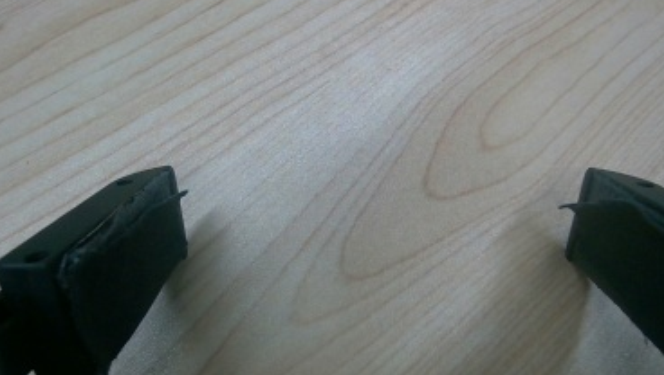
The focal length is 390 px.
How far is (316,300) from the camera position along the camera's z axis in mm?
100

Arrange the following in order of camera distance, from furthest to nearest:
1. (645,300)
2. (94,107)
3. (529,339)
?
(94,107)
(529,339)
(645,300)

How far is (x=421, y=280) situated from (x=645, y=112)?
9.1cm

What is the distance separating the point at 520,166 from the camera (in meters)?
0.11

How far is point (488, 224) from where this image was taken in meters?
0.11

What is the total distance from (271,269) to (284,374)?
2.5 centimetres

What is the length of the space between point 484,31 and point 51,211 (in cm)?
14.3

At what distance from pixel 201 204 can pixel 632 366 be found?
11.7 cm

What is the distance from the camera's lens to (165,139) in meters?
0.12

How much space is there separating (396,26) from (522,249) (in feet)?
0.27

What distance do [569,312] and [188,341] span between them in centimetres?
9.7

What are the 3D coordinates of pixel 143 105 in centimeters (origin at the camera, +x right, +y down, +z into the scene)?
(-5.7, -2.5, 12.1)

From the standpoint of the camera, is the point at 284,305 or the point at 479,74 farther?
the point at 479,74

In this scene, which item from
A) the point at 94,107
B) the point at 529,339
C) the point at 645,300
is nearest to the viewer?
the point at 645,300

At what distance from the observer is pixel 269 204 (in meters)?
0.11

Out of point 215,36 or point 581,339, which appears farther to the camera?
point 215,36

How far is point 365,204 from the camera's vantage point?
10.9 cm

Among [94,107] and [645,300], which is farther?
[94,107]

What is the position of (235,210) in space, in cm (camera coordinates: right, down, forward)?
(-2.6, 0.6, 10.9)

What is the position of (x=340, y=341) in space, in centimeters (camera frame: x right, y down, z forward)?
(0.2, 3.8, 9.7)

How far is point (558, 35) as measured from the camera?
5.07 inches

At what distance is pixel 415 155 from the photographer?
0.11m

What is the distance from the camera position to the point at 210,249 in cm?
10.5
